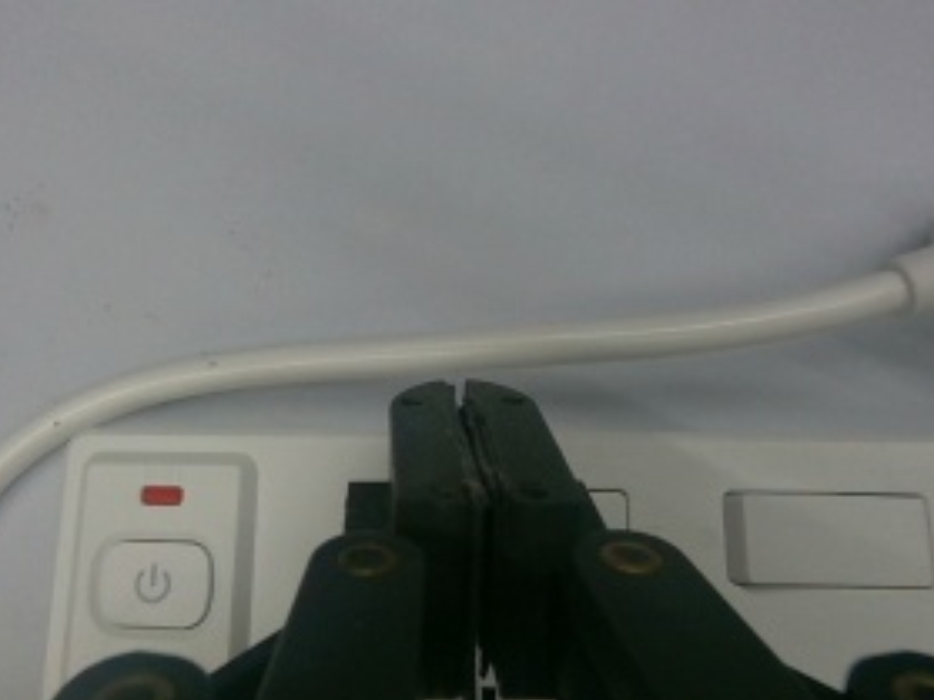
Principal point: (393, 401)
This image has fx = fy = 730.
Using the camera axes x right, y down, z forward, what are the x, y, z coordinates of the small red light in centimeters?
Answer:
(-3.5, 1.4, 11.1)
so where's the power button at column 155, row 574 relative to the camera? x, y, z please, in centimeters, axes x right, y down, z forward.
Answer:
(-3.6, 2.6, 10.9)
